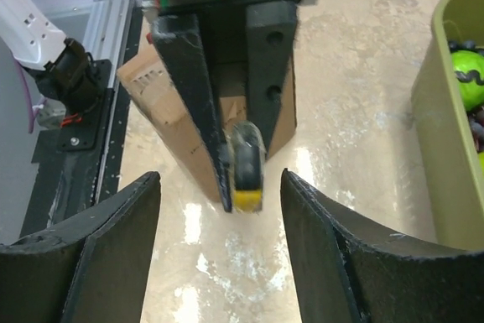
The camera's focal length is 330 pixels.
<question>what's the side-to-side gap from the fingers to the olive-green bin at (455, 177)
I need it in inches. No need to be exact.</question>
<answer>Right: 9in.</answer>
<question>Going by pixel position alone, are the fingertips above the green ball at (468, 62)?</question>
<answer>No.</answer>
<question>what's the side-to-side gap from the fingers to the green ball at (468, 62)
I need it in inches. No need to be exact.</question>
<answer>Right: 12in.</answer>
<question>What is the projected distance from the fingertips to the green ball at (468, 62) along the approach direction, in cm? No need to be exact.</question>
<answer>Around 25cm.</answer>
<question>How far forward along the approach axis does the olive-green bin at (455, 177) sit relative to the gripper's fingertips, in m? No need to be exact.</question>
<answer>Around 0.10m.</answer>
